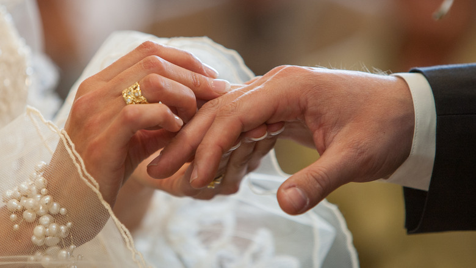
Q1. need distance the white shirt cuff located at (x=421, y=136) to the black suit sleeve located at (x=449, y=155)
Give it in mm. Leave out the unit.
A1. 29

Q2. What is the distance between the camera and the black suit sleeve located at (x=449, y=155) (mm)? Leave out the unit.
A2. 438

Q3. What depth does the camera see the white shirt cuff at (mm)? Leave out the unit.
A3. 429

